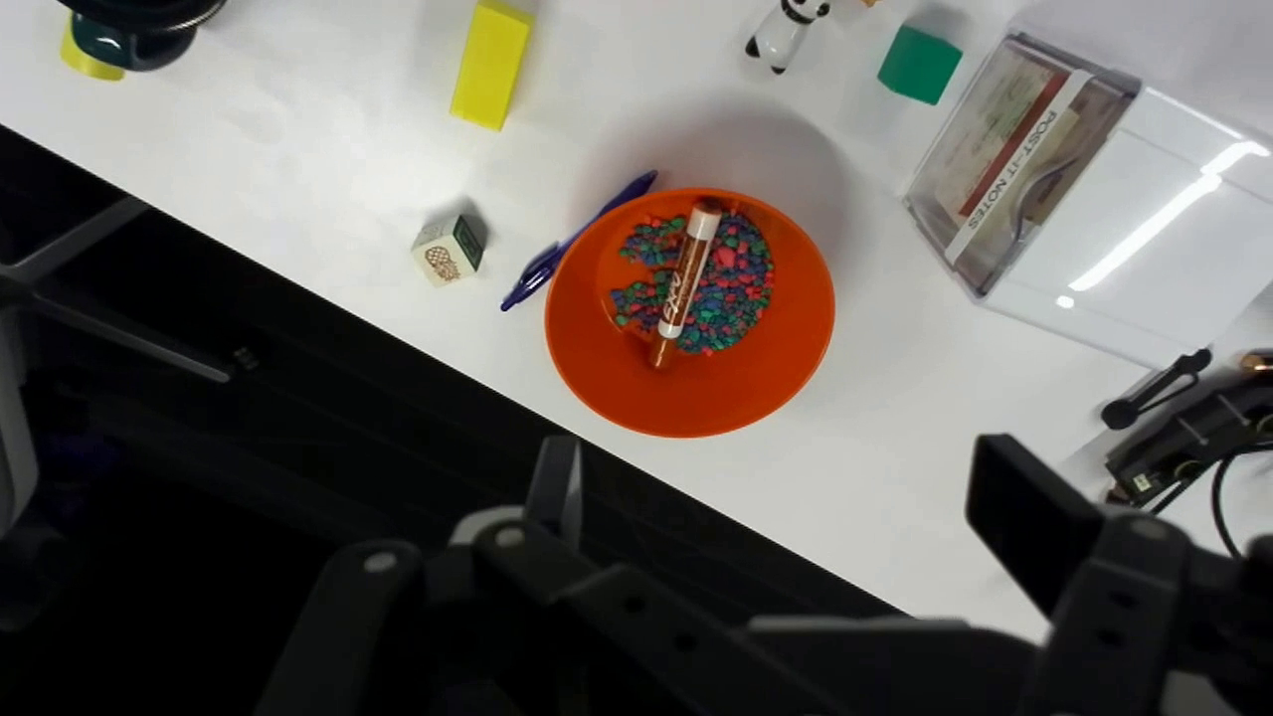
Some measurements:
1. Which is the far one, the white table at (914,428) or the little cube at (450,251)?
white table
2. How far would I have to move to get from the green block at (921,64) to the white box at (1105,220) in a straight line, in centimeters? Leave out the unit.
12.9
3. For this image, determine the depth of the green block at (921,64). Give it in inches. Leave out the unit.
15.4
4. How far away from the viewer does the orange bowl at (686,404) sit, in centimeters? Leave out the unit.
50.5
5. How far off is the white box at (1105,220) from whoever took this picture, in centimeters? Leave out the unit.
32.8
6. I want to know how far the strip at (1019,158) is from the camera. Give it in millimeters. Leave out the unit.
351
